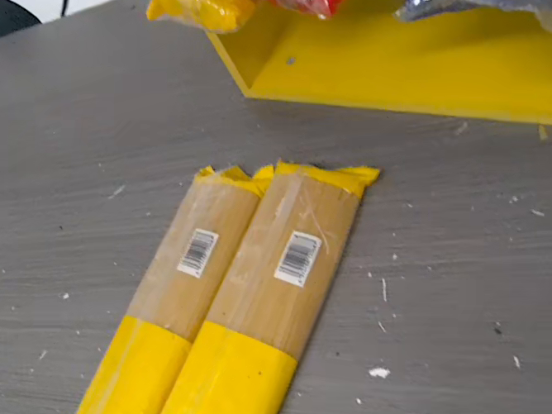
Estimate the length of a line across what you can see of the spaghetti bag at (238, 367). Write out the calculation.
Real size ≈ 7.8 cm
Endpoints: (193, 349), (287, 388)
Apparent size = √((287 - 193)² + (388 - 349)²) = 102 px
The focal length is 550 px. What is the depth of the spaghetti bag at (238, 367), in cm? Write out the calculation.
Distance = focal length · real size / apparent size = 550 · 7.8 / 102 = 42.1 cm
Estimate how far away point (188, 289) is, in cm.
45.5
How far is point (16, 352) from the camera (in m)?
0.555
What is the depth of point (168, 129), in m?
0.608
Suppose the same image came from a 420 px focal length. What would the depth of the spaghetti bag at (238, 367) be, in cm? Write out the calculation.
Distance = focal length · real size / apparent size = 420 · 7.8 / 102 = 32.1 cm
